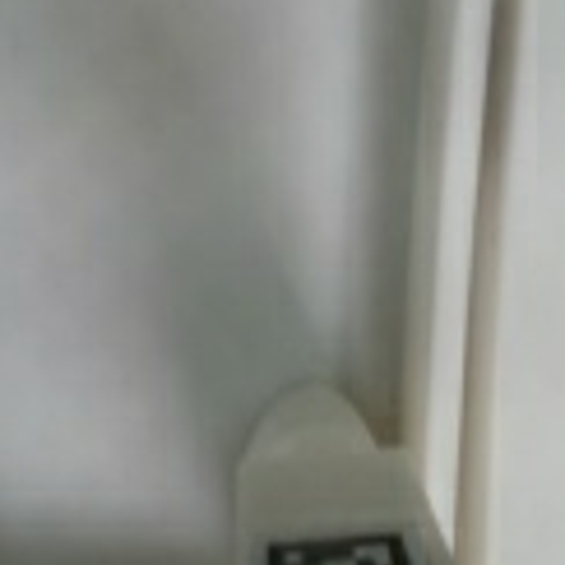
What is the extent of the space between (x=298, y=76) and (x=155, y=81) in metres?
0.032

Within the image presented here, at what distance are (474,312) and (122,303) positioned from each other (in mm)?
77

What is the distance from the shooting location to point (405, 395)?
6.61 inches

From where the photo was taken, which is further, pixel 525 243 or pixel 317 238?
pixel 317 238

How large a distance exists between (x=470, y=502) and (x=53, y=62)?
0.103 m

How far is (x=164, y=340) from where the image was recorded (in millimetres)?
165

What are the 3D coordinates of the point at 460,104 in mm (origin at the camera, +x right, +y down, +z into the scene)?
(37, -21, 149)

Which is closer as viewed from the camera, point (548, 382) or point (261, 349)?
point (548, 382)

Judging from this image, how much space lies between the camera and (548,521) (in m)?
0.140

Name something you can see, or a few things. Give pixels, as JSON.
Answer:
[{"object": "leg", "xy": [349, 521]}]

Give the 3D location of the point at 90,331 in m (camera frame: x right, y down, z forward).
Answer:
(-0.043, 0.006, 0.165)

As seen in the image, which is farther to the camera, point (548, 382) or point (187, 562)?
point (187, 562)

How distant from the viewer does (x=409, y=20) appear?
0.538ft

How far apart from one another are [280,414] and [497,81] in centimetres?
6.1

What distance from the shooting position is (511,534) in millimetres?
141

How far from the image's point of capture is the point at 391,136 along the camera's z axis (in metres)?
0.165

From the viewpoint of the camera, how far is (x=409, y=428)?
0.548 feet

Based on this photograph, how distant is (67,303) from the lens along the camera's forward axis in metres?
0.165
